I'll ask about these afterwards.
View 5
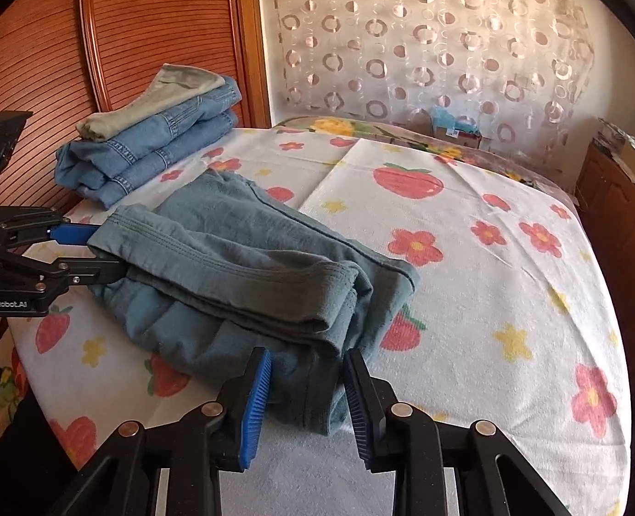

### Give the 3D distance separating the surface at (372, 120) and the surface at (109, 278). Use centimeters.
206

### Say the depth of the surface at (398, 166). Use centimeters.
33

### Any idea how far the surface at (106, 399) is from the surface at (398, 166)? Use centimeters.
36

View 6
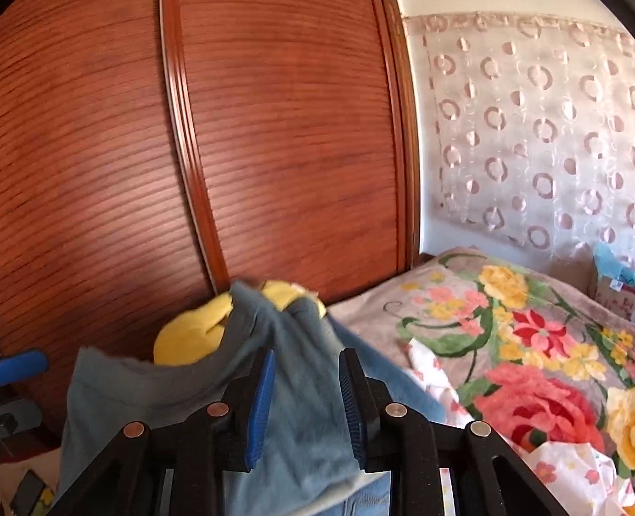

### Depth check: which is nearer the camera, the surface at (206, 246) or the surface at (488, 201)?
surface at (206, 246)

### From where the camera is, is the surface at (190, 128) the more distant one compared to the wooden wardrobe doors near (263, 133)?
no

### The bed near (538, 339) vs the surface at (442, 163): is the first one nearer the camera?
yes

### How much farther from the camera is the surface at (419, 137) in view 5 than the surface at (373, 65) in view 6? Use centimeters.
41

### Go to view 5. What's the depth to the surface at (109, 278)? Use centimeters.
16

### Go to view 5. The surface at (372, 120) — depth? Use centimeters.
188

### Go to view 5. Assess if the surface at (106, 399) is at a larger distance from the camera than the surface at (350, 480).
yes

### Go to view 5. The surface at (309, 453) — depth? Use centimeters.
11

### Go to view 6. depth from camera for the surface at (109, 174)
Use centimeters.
47

